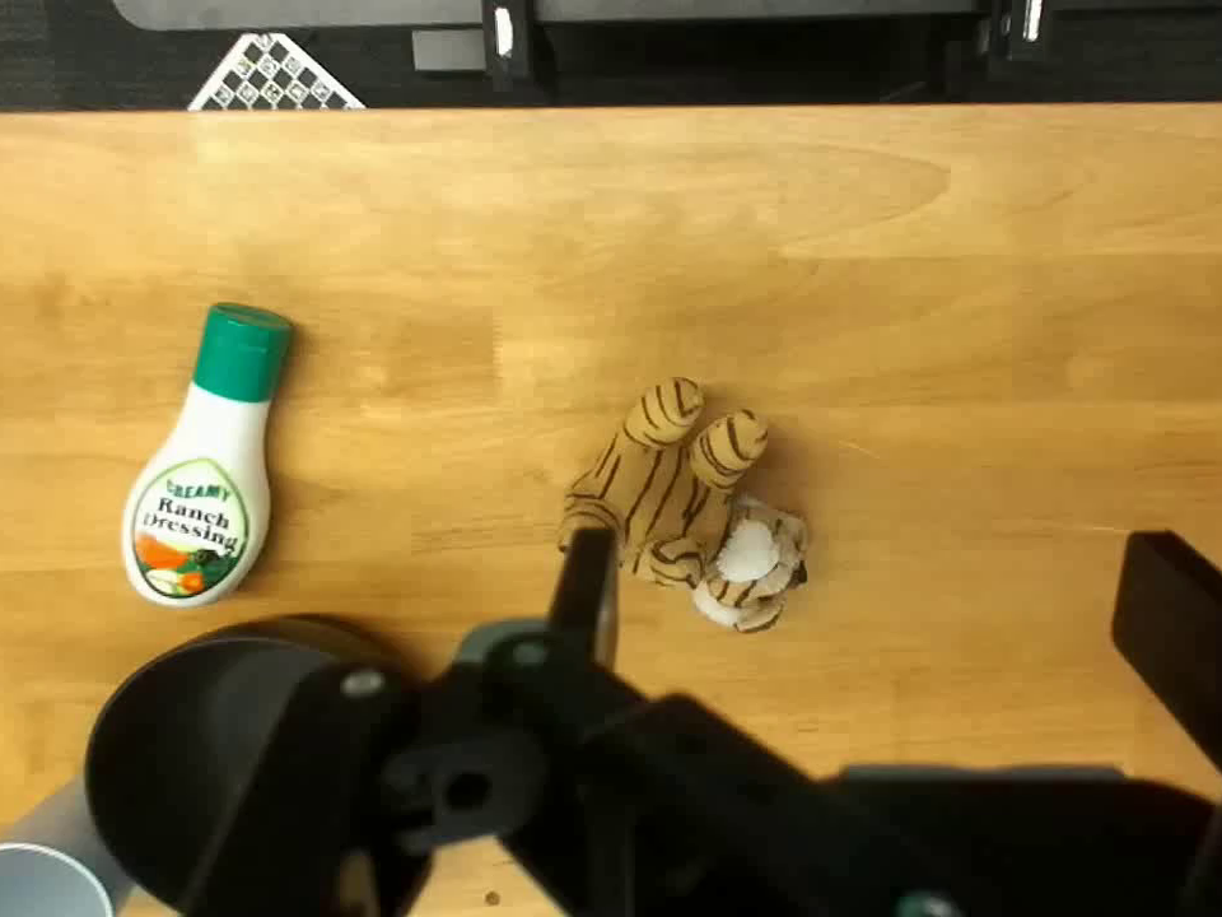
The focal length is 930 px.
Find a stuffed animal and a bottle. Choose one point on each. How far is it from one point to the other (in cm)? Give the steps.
Stuffed animal: pixel (717, 545), depth ≈ 45.0 cm
Bottle: pixel (196, 504), depth ≈ 44.6 cm
Gap in the image plane ≈ 24.9 cm
Depth gap = 45.0 − 44.6 = 0.4 cm
Distance = √(gap in the image plane² + depth gap²) = √(24.9² + 0.4²) = 24.9 cm
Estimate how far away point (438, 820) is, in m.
0.11
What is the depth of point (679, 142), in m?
0.45
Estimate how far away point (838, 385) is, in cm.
48.4
